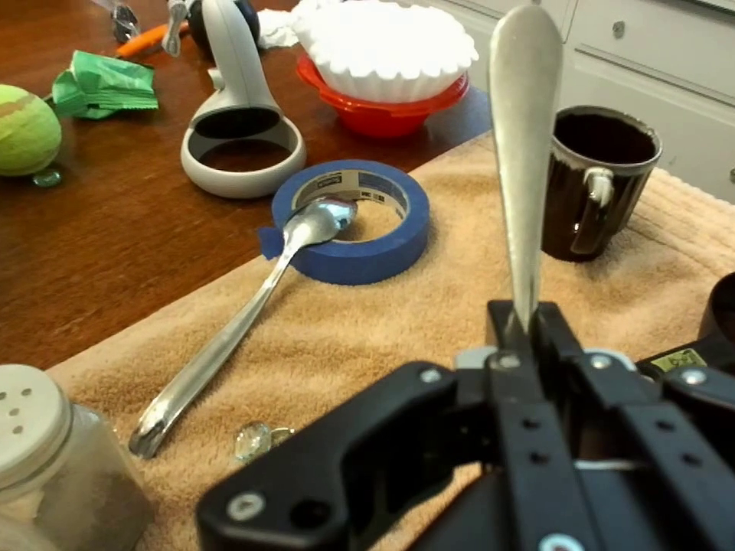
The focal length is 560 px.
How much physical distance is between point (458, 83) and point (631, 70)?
4.302ft

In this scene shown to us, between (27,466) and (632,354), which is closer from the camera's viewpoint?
(27,466)

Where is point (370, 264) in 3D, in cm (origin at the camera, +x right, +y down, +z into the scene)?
(0.2, -0.7, 36.1)

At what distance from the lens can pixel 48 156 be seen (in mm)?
434

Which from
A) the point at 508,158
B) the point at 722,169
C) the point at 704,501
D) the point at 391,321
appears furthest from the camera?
the point at 722,169

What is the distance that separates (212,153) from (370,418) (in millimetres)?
411

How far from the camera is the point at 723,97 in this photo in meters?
1.40

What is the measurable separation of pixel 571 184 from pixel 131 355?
0.28 metres

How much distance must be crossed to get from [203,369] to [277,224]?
0.11m

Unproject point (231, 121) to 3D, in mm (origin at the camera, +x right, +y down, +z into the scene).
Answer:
(-105, -120, 449)

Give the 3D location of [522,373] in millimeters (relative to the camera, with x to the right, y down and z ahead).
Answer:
(34, 21, 120)

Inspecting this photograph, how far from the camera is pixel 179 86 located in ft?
1.80

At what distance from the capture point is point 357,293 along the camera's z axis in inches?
14.43

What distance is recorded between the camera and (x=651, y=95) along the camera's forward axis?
1521 mm

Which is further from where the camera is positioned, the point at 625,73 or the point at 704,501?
the point at 625,73

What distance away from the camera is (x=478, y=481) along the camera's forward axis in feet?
0.31

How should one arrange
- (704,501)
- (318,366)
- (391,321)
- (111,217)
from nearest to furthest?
(704,501)
(318,366)
(391,321)
(111,217)

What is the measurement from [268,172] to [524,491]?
1.203 ft

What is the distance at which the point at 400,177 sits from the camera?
415 millimetres

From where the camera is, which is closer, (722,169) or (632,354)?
(632,354)

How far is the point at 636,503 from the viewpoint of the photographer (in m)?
0.08

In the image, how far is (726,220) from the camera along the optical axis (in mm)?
434

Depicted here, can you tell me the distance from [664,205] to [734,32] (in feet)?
3.94
